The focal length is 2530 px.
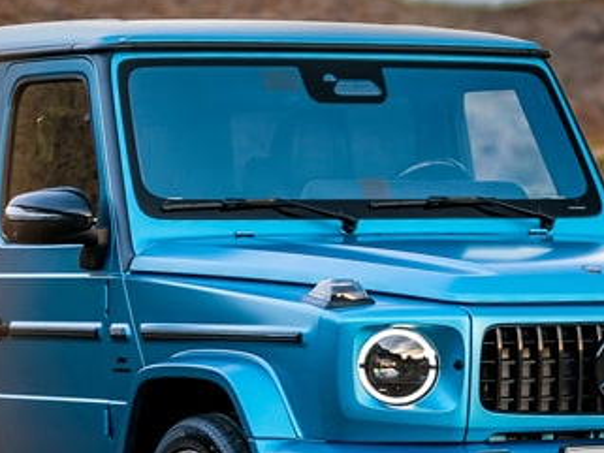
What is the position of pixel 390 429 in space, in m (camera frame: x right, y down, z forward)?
(0.25, 0.57, 7.13)

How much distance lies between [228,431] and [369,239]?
1000 mm

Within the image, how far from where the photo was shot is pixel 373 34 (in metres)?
8.79

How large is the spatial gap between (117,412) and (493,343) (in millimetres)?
1443

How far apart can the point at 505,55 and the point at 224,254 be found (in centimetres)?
167

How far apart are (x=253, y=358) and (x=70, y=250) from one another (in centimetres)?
117

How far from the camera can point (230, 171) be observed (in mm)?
8328

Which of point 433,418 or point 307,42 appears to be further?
point 307,42

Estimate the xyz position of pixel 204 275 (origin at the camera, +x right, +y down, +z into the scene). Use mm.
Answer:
(-300, 150, 7756)

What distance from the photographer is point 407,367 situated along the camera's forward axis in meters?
7.16

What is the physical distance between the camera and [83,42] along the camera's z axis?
8416mm

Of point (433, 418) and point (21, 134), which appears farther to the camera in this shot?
point (21, 134)

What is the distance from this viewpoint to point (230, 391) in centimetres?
736

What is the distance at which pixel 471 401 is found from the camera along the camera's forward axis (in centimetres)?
717

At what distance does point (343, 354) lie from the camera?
279 inches

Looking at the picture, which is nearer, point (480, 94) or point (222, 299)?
point (222, 299)

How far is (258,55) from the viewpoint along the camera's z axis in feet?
27.9

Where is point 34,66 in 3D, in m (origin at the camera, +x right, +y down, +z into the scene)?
(-0.92, -0.55, 8.71)

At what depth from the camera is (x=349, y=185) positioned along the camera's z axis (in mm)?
8454

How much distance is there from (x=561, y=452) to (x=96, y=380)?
1.70 meters

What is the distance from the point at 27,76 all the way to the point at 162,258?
114 cm
